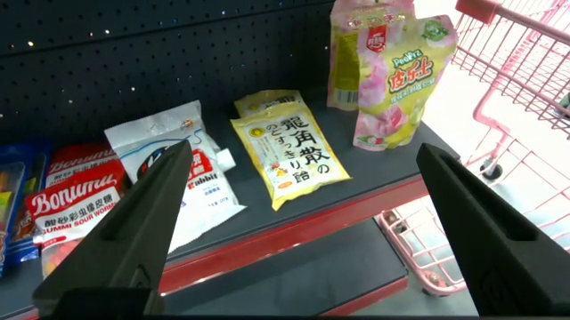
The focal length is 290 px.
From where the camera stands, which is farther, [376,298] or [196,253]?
[376,298]

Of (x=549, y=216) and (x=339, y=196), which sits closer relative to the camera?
(x=339, y=196)

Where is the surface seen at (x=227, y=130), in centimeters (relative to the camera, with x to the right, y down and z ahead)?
(-9.6, -6.4, 53.2)

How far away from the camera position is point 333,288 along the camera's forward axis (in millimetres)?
730

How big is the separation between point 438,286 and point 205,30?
2.571ft

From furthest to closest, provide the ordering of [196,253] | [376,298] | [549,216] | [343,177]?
1. [549,216]
2. [376,298]
3. [343,177]
4. [196,253]

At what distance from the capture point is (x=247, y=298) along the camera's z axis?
0.713 metres

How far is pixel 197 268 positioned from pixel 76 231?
0.523 ft

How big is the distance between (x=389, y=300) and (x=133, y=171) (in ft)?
2.355

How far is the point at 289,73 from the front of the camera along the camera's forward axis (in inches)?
22.99

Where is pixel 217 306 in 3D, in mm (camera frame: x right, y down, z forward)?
(-150, 334, 701)

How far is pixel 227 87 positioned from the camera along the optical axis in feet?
1.825

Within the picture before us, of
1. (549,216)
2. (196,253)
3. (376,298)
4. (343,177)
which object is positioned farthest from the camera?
(549,216)

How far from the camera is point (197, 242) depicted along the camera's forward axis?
0.391 metres

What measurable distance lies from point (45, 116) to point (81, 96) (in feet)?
0.216

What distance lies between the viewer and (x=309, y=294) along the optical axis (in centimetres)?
72.2

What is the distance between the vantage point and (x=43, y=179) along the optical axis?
454 millimetres

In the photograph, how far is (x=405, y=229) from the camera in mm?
873

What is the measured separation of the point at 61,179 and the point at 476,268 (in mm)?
531

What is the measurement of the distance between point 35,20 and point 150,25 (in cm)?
13.7

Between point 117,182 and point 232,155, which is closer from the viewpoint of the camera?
point 117,182

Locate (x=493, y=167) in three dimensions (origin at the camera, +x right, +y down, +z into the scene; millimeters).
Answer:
(792, 5, 1083)

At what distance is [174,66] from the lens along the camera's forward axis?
49.0 centimetres
